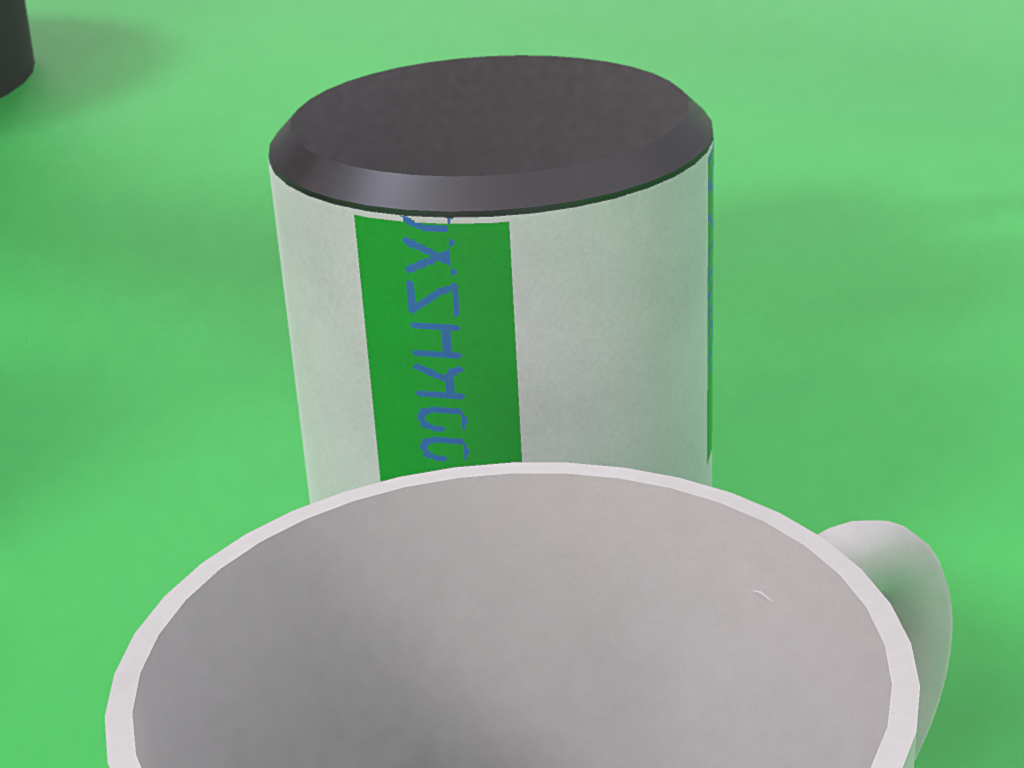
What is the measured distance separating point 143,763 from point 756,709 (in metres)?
0.085

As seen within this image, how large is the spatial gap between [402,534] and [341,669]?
0.022 meters

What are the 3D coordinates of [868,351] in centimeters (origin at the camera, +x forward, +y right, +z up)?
(43.2, 9.4, 0.9)

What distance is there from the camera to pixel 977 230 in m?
0.504

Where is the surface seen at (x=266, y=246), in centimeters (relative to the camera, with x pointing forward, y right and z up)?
(52.2, -7.8, 4.4)

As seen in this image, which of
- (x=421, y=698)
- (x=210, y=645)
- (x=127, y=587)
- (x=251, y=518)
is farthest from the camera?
(x=251, y=518)

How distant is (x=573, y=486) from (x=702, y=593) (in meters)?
0.023

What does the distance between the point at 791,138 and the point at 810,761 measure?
0.404m

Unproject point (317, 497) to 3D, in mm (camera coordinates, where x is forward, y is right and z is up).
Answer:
(287, -34, -20)

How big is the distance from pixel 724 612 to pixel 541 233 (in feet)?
0.204

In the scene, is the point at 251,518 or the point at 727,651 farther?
the point at 251,518

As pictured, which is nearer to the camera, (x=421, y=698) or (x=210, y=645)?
(x=210, y=645)

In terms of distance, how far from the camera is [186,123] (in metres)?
0.645

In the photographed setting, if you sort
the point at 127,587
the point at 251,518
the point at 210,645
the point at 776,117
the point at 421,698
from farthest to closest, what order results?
the point at 776,117 → the point at 251,518 → the point at 127,587 → the point at 421,698 → the point at 210,645

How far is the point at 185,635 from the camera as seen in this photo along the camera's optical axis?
0.662ft

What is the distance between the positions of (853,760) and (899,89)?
0.476m

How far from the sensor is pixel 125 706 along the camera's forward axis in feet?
0.599

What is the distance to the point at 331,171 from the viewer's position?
0.822 ft

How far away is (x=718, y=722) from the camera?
0.759 feet

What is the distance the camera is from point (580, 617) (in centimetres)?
23.5

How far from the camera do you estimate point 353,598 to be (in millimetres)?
226

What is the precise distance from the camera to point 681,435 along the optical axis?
0.274m
